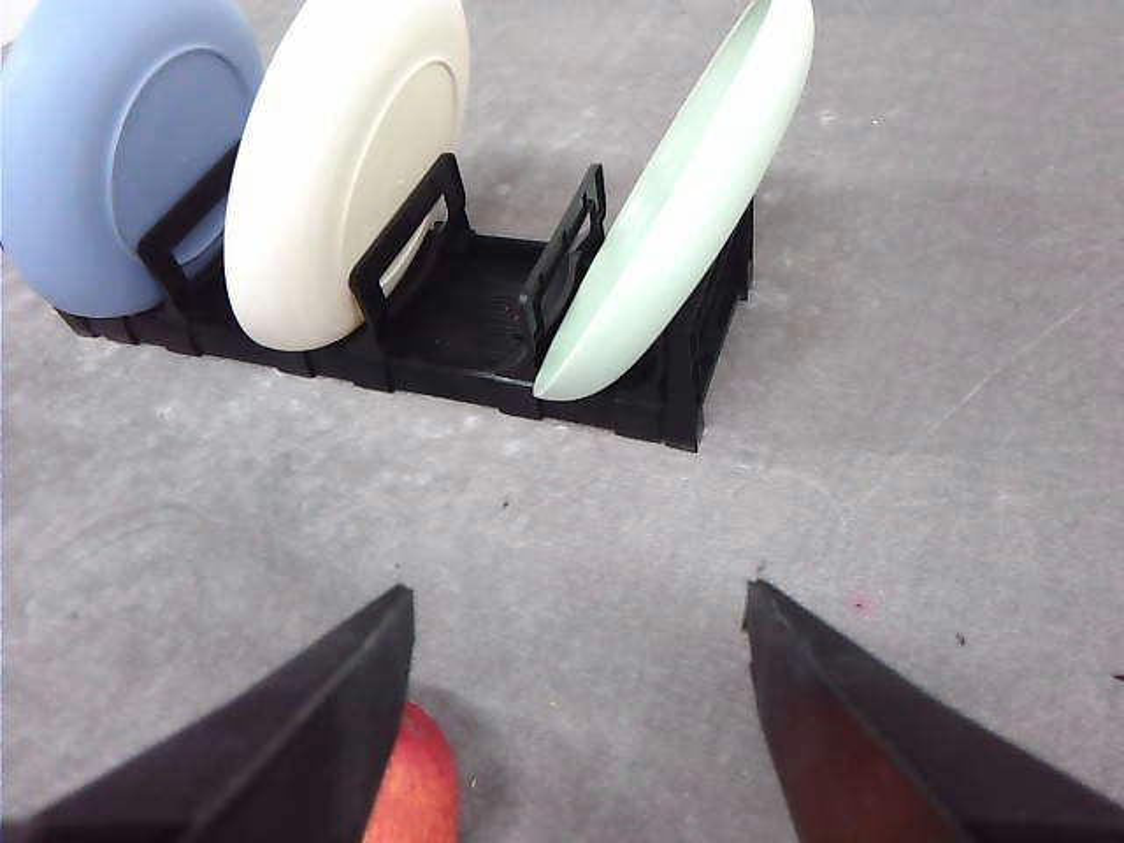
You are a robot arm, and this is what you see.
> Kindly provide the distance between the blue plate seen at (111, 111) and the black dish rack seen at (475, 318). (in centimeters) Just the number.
19.2
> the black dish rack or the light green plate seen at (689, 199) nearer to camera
light green plate
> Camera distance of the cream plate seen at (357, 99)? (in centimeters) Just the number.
31.1
